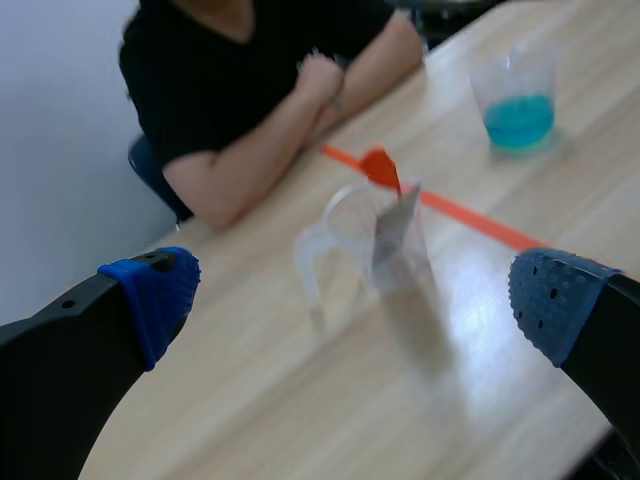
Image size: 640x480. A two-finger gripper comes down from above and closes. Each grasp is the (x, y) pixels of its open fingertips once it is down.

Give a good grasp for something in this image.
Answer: [[298, 279], [322, 272]]

